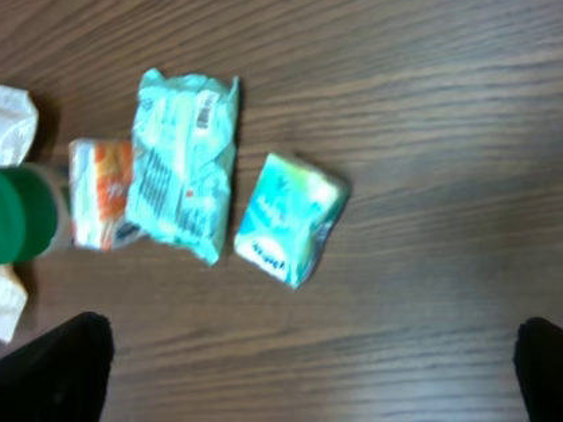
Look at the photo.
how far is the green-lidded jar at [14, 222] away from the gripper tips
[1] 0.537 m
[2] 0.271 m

[2] 0.271 m

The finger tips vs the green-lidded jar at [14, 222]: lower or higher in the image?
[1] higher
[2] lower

[2] lower

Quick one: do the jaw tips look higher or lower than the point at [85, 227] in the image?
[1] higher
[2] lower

[2] lower

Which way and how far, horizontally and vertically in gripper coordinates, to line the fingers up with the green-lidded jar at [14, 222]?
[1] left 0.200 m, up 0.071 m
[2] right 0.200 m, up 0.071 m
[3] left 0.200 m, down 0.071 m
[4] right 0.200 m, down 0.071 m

[3] left 0.200 m, down 0.071 m

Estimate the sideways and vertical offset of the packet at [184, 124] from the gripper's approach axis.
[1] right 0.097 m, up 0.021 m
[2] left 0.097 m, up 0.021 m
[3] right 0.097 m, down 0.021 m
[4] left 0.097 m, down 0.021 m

[4] left 0.097 m, down 0.021 m

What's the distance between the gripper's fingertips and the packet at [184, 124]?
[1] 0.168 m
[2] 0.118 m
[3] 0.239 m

[3] 0.239 m

